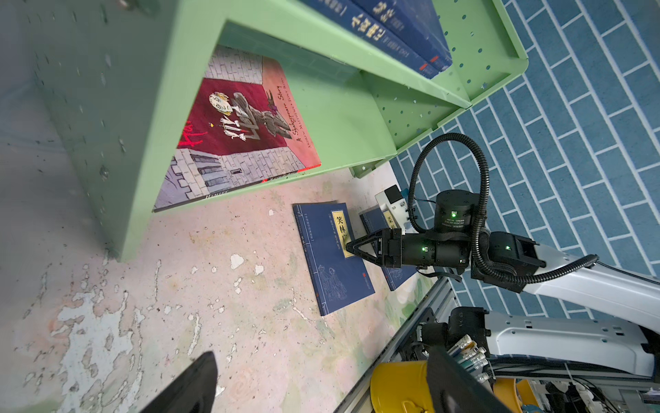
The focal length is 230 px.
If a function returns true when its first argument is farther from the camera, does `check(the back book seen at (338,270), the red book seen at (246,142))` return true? Yes
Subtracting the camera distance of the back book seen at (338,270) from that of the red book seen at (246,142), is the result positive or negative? Negative
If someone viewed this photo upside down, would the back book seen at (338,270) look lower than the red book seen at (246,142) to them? No
